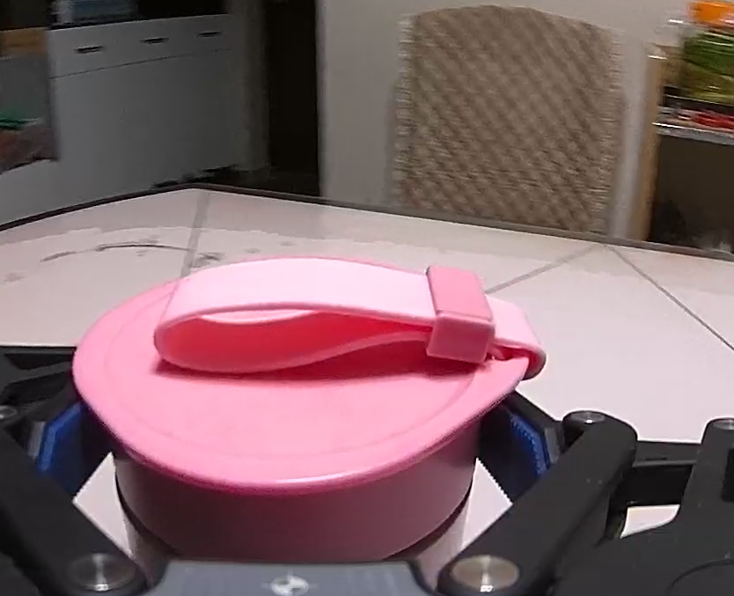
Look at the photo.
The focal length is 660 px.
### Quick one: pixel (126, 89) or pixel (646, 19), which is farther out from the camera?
My answer is pixel (126, 89).

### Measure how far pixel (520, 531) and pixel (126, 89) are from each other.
Best guess: 266.0 centimetres.

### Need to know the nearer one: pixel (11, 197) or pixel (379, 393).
Pixel (379, 393) sits closer.

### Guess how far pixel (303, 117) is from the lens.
Roughly 310.2 centimetres.

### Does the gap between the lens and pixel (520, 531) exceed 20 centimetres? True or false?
False.

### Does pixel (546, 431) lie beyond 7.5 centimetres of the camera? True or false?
True.

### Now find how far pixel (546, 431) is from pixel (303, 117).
approx 314.2 centimetres

